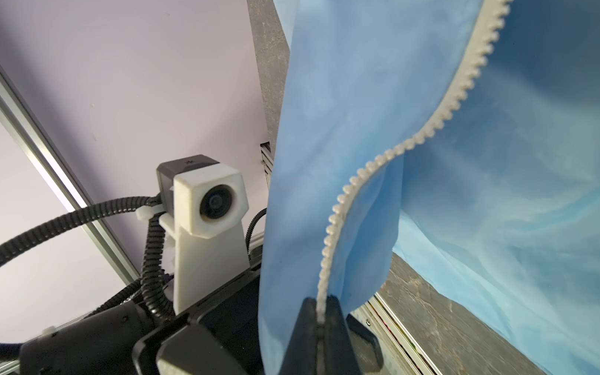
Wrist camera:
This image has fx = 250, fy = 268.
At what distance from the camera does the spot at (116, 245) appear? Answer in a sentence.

Relative to the camera, the spot at (116, 245) sits at a depth of 23.1 inches.

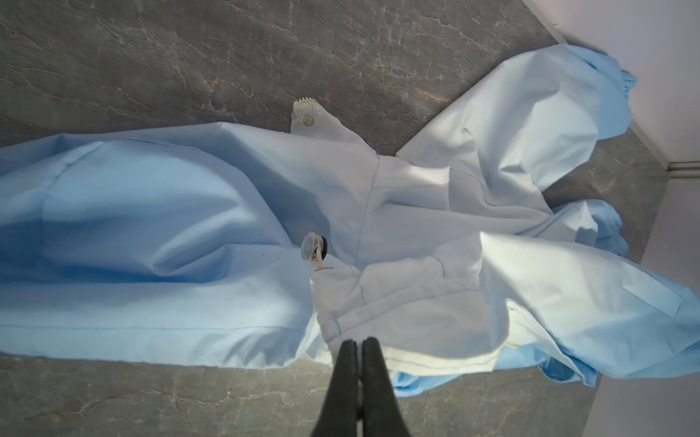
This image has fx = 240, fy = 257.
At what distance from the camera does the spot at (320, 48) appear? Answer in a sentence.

Relative to the camera, the spot at (320, 48) sits at a depth of 10.3 inches.

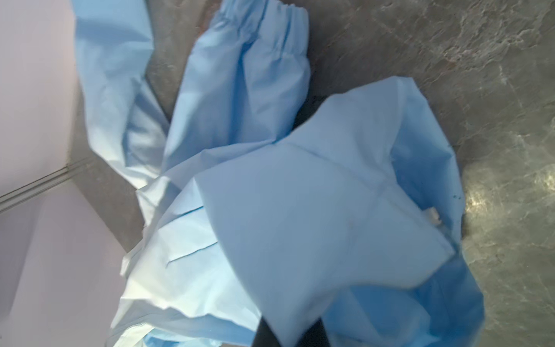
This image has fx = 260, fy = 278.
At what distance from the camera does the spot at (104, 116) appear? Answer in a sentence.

Relative to the camera, the spot at (104, 116) sits at a depth of 13.1 inches.

